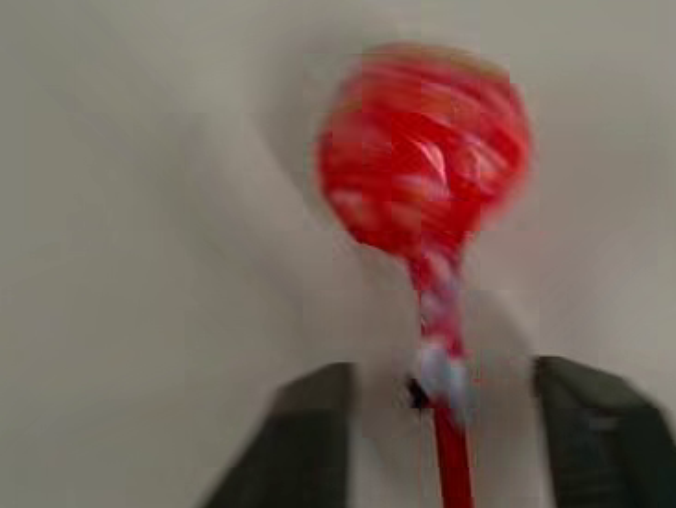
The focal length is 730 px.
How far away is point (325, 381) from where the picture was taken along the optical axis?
0.09m

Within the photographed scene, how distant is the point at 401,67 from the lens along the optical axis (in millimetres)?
90

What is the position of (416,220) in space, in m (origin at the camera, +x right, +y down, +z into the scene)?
(0.009, -0.004, 0.087)

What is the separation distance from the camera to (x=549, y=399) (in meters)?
0.09

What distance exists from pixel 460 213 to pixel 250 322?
3.7 cm

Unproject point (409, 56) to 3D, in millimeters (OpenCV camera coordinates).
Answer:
(9, -24, 91)

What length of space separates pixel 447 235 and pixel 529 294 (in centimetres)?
2.4

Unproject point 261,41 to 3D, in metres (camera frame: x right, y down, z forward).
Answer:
(-0.012, -0.032, 0.117)

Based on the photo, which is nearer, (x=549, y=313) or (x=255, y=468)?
(x=255, y=468)

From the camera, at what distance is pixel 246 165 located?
113 millimetres

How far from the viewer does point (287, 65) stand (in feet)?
0.38

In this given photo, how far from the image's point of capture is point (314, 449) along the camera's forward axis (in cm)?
7.5

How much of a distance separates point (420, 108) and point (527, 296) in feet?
0.12

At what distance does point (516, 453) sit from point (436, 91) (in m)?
0.05

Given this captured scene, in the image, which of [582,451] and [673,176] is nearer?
[582,451]

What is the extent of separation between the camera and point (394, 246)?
90 millimetres

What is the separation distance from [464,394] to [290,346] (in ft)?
0.10

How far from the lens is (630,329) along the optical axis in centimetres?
10.4

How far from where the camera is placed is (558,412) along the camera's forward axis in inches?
3.20
